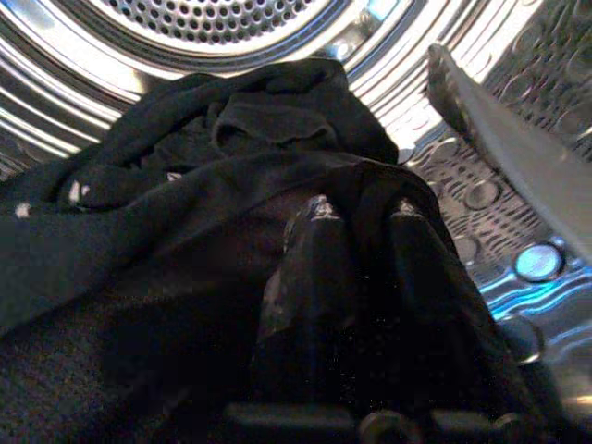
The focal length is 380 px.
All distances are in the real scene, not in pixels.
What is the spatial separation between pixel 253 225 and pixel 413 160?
28.3 centimetres

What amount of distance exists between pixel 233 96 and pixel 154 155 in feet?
0.200

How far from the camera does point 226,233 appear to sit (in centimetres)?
9.5

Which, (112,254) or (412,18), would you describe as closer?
(112,254)

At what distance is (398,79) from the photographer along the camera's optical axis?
0.371m

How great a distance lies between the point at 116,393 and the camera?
6.9 centimetres

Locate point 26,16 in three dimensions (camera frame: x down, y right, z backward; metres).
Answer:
(-0.189, -0.251, -0.348)

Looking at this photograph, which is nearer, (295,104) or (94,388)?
(94,388)

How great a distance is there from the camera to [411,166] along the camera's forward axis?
347 mm

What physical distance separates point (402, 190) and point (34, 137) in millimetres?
385

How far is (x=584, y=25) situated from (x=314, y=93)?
191 millimetres

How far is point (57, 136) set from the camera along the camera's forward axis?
36.0 cm

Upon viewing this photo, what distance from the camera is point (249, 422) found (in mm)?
53

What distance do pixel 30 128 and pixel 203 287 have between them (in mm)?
364

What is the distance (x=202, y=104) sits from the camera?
0.237 metres

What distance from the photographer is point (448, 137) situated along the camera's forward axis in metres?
0.325

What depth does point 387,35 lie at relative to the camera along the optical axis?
0.370 metres

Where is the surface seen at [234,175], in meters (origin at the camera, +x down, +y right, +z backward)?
(-0.012, -0.017, -0.106)

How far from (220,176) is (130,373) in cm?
5.5

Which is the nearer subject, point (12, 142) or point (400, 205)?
point (400, 205)

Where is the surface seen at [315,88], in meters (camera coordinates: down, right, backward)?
(-0.093, 0.015, -0.267)

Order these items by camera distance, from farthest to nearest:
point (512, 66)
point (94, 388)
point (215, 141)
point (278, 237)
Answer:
point (512, 66), point (215, 141), point (278, 237), point (94, 388)

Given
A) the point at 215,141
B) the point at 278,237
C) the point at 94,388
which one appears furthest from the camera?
the point at 215,141
